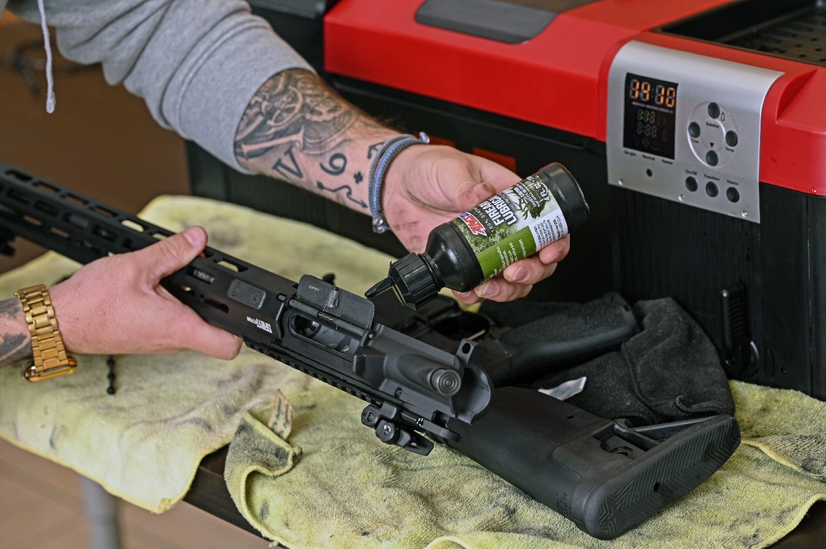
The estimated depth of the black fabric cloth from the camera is 99.7 centimeters.
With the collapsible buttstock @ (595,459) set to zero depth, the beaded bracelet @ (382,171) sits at 21.2 centimeters.
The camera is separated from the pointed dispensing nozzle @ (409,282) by 91.4 centimeters.
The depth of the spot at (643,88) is 100.0 centimeters.
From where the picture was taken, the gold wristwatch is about 105.3 centimeters away.
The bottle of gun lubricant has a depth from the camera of 91.3 centimeters.
